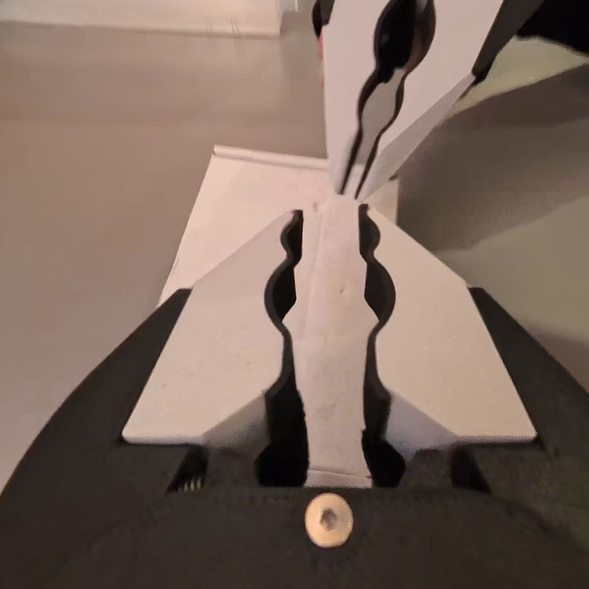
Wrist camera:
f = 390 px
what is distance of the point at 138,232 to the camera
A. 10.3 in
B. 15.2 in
A. 10.3 in
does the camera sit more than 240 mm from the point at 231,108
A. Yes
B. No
A. Yes
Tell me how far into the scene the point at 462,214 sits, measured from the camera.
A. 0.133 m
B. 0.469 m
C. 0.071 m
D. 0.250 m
D. 0.250 m
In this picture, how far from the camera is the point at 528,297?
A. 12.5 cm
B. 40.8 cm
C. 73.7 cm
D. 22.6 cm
D. 22.6 cm
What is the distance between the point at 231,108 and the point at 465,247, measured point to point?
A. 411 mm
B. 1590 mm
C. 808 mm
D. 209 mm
D. 209 mm
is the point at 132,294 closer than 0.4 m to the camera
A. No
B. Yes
B. Yes
